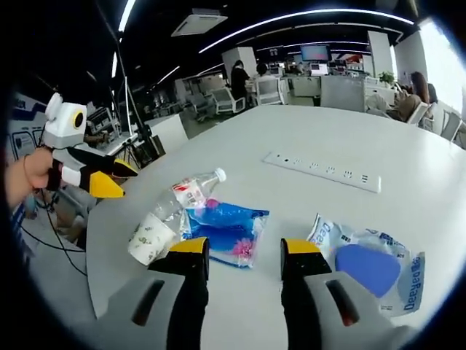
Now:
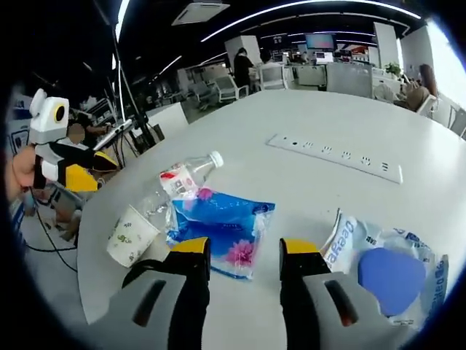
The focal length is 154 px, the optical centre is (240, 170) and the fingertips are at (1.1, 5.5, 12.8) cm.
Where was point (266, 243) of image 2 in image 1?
[263, 240]
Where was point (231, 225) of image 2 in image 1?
[236, 226]
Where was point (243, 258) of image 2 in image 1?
[245, 252]
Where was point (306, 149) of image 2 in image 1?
[296, 165]
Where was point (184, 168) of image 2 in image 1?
[194, 183]
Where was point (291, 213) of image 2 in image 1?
[283, 217]
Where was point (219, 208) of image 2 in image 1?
[224, 214]
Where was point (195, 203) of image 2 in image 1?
[204, 210]
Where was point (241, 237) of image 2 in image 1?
[243, 236]
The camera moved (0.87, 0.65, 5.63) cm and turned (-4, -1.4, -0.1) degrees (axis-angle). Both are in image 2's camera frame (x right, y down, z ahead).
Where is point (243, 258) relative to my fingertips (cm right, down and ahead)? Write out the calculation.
Match in image 1: (245, 252)
Lens distortion: significant, but it mostly cancels in the depth
Without the rotation = (245, 252) rotated by (4, 1.4, 0.1) degrees = (248, 239)
Parallax in y = 239 - 258 = -19 px
Pixels from centre = 239 - 170 = 69 px
Depth = (focal length × move down - pixels from centre × move ahead) / parallax = (154 × 0.65 - 69 × 5.63) / (-19) = (100.1 - 388.47) / (-19) = -288.37 / (-19) = 15.2 cm
Right of the camera ≈ 0.3 cm
Down from the camera ≈ 9.9 cm
Offset = (right, down, depth) - fingertips = (0.3, 9.9, 15.2) - (1.1, 5.5, 12.8) = (-0.8, 4.4, 2.4) cm
Would the fingertips close on that exact spot? no
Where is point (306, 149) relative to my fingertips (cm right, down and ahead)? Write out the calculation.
Match in image 1: (296, 165)
Lens distortion: small
Without the rotation = (296, 165) rotated by (4, 1.4, 0.1) degrees = (301, 154)
Parallax in x = 301 - 306 = -5 px, too small to triangulate
Depth by eye ≈ 29.1 cm
Right of the camera ≈ 13.4 cm
Down from the camera ≈ -4.3 cm
Offset = (right, down, depth) - fingertips = (13.4, -4.3, 29.1) - (1.1, 5.5, 12.8) = (12.3, -9.8, 16.3) cm
Would the fingertips close on that exact spot? no
